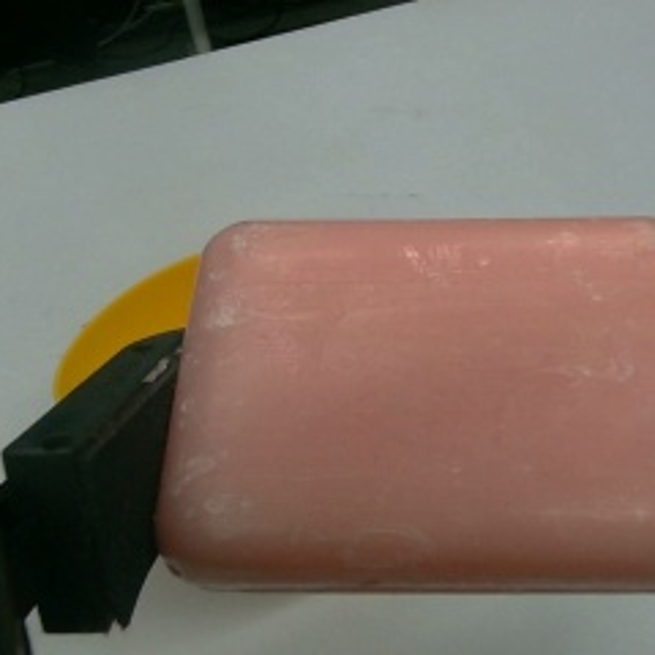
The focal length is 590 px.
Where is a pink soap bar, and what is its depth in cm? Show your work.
Pixel: (459, 416)
Edge pixels: (465, 222), (465, 588)
Span in pixels = 588 - 222 = 366 px
Real span ≈ 4.9 cm
Distance = focal length * real span / span in pixels = 590 * 4.9 / 366 = 7.9 cm
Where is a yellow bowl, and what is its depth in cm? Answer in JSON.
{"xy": [148, 309], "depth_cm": 19.2}
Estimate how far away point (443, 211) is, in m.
0.288
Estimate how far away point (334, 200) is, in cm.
29.3
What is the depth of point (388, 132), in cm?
32.6
